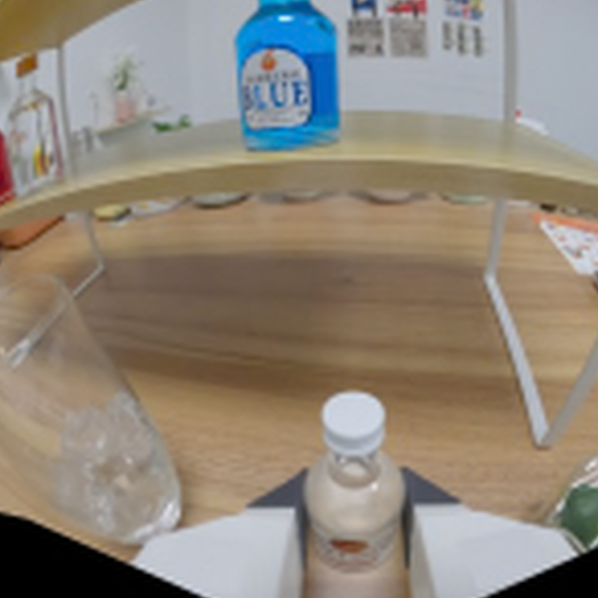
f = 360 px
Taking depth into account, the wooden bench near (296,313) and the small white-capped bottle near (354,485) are 22.4 cm apart.
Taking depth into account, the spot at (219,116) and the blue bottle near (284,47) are 207.8 cm apart.
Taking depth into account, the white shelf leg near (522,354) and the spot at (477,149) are 17.6 cm apart.
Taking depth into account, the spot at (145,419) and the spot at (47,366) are 6.2 cm apart.
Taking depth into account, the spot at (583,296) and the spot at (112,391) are 39.6 cm apart.
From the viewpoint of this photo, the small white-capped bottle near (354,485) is 9.2 cm away.
